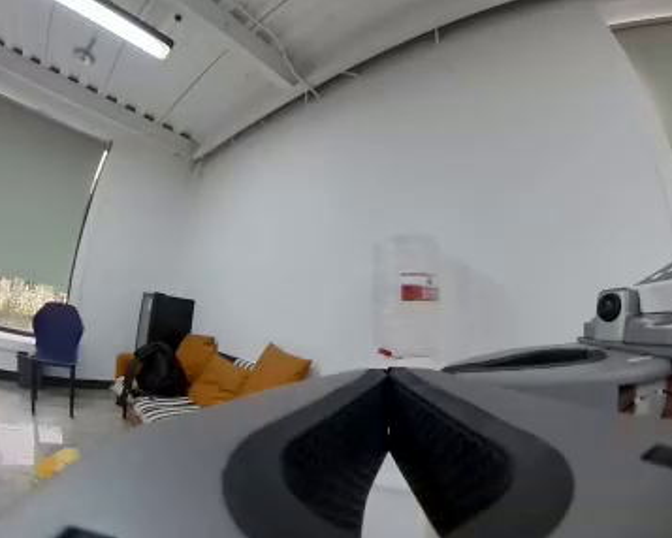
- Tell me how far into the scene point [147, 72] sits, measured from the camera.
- about 7.1 ft
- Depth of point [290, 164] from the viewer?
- about 7.0 ft
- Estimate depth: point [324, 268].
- about 5.5 ft
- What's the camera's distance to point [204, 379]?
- about 6.3 ft
